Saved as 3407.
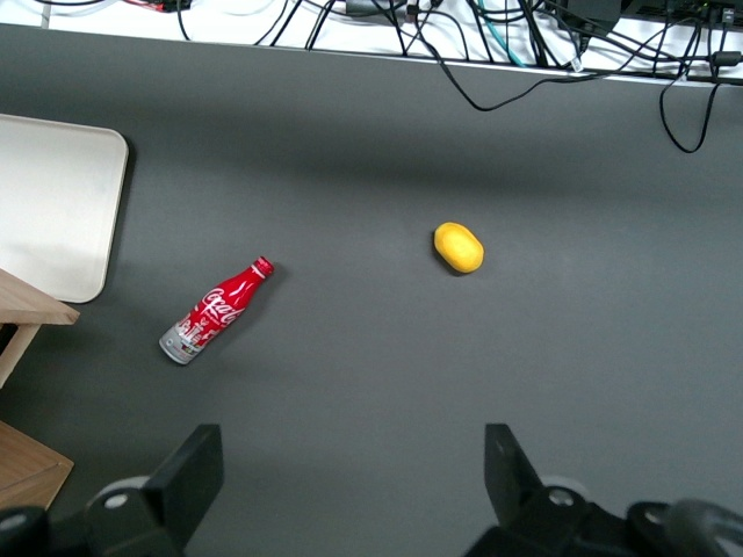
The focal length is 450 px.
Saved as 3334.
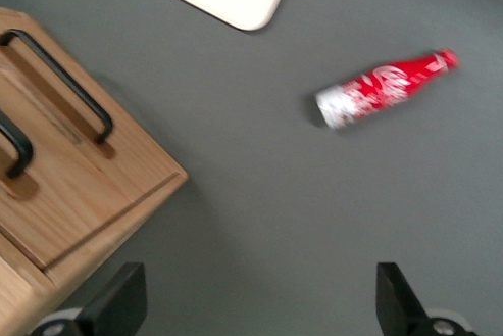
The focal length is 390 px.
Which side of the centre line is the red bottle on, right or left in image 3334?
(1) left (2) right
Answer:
2
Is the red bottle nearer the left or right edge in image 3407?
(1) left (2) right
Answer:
1
